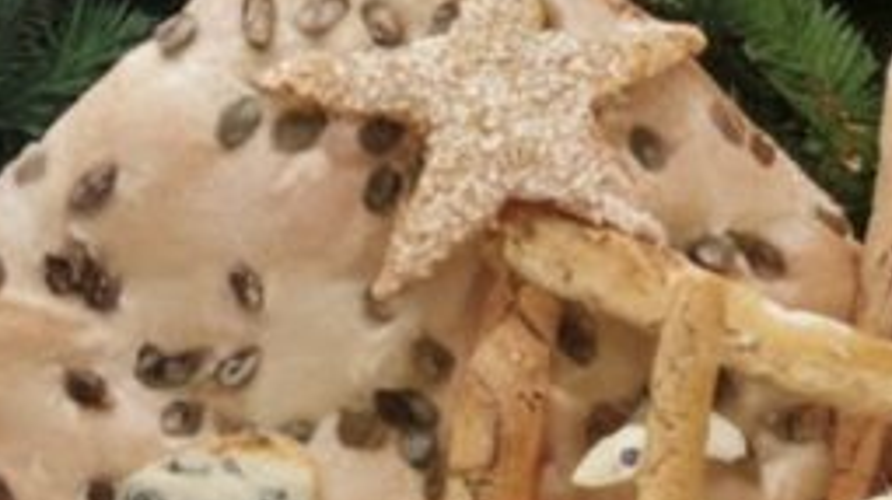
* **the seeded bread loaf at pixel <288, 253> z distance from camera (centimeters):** 81.1
